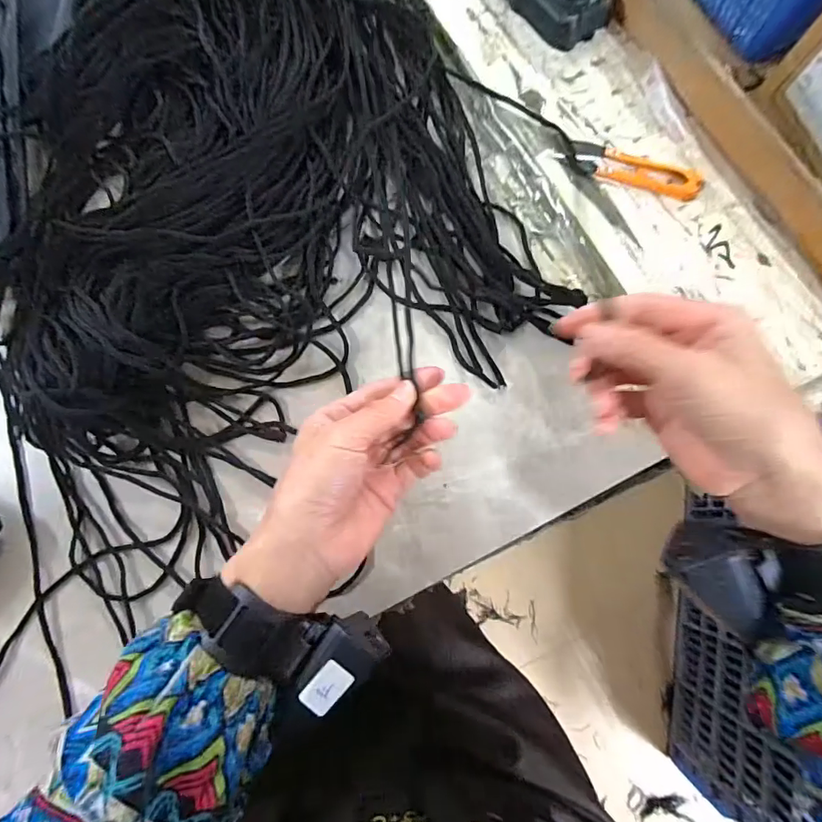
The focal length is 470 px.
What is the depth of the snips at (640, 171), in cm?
33.3
